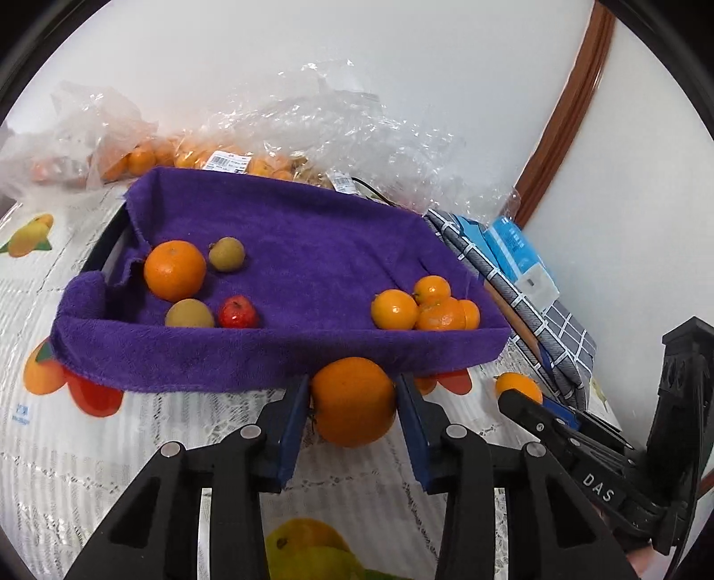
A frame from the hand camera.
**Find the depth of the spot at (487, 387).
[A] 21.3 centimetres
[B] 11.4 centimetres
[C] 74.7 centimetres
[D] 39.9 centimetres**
A

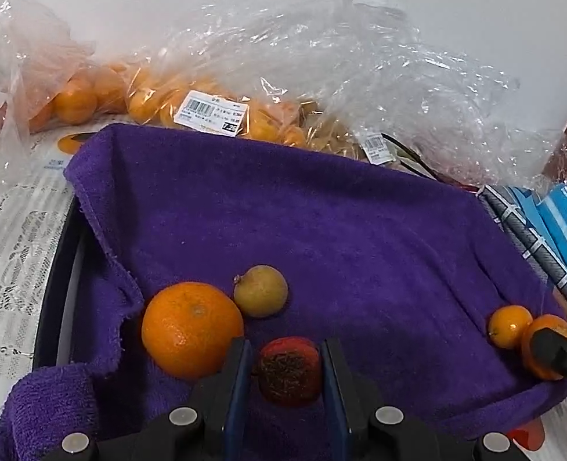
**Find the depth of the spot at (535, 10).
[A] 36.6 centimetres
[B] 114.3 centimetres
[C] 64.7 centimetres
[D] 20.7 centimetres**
A

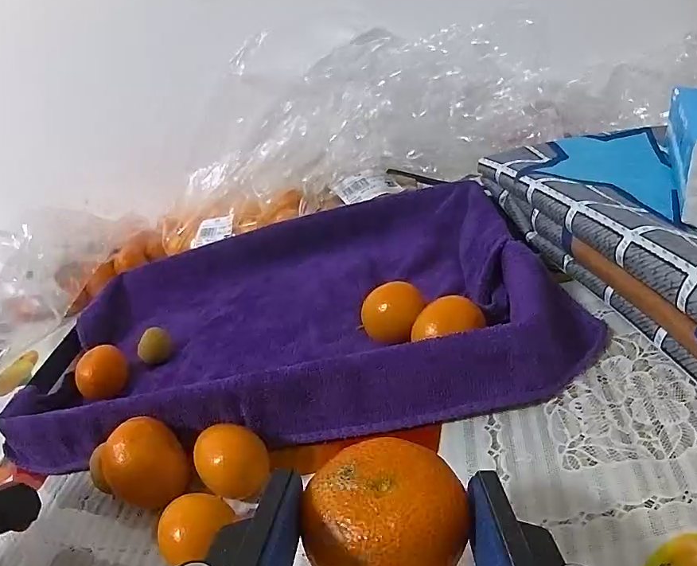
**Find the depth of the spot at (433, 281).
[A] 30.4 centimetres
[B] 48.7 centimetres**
A

